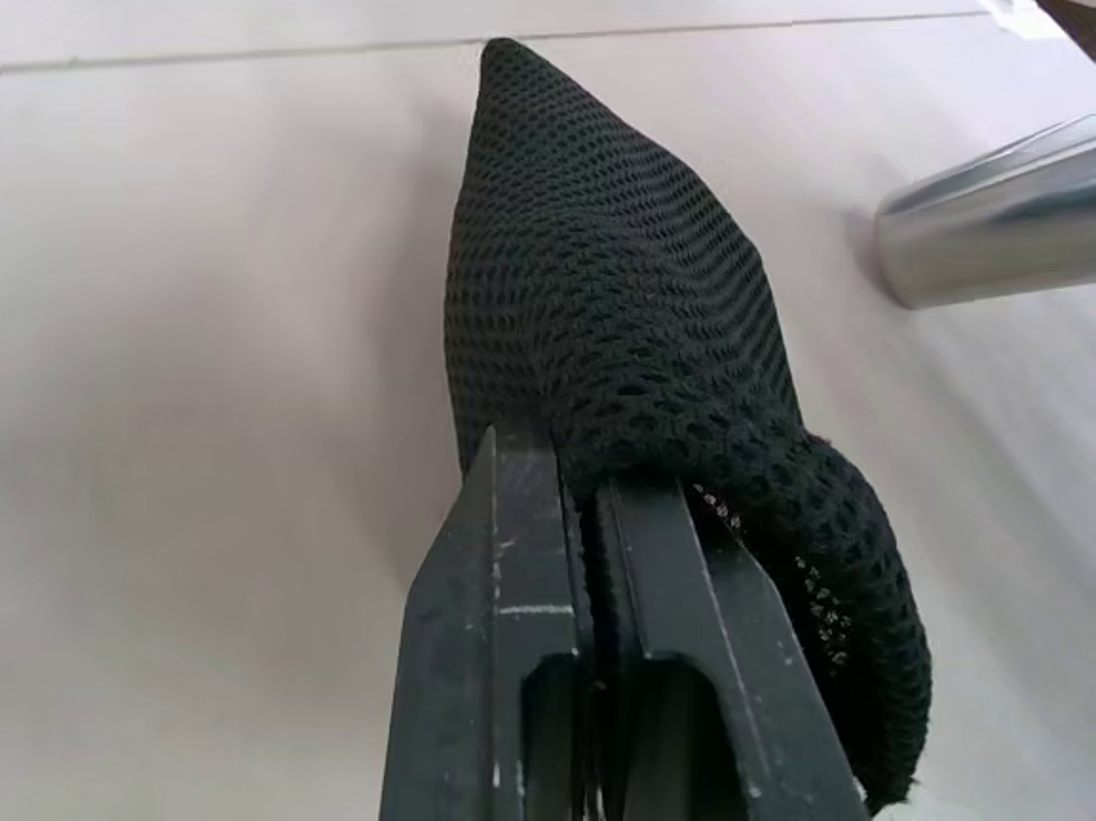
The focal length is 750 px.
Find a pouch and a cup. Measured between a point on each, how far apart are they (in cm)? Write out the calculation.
Pouch: at (614, 287), depth ≈ 10.2 cm
Cup: at (990, 227), depth ≈ 23.7 cm
Gap across the image ≈ 14.8 cm
Depth gap = 23.7 - 10.2 = 13.5 cm
Straight-line distance = √(gap across the image² + depth gap²) = √(14.8² + 13.5²) = 20.0 cm
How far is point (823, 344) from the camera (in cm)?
24.2
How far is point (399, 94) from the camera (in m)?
0.215
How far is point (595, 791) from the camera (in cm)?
6.3
